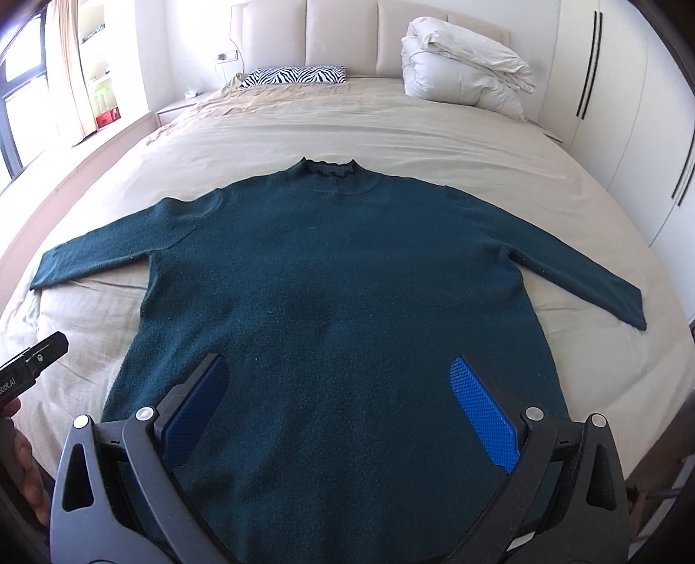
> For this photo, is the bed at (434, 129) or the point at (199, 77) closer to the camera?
The bed at (434, 129).
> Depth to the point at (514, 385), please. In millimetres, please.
195 mm.
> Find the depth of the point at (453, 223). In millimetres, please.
340 mm.
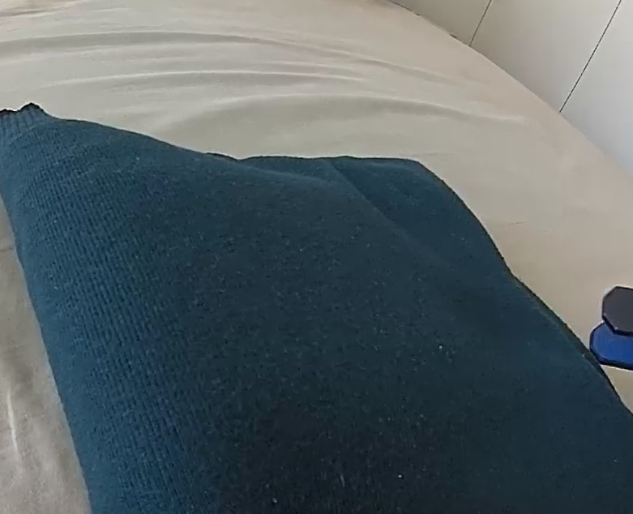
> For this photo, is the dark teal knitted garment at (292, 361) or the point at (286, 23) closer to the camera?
The dark teal knitted garment at (292, 361).
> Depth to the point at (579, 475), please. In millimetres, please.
158 mm.
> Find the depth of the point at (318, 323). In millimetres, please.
154 mm.
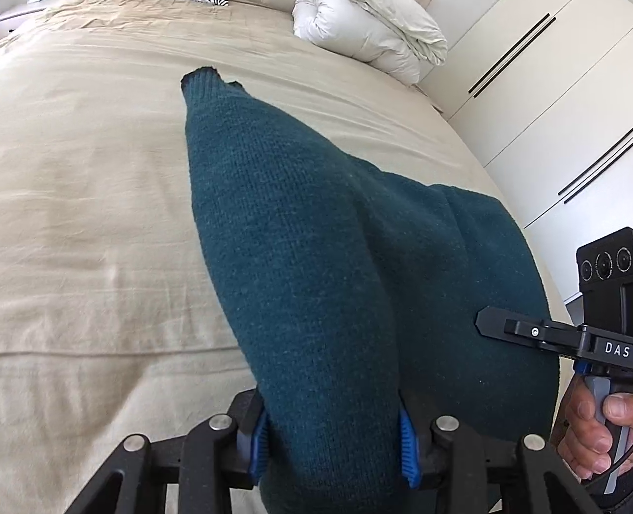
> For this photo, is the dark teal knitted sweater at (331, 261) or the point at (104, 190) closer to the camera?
The dark teal knitted sweater at (331, 261).
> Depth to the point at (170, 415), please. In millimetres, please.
157 mm.
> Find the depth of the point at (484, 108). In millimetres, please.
1621 mm.
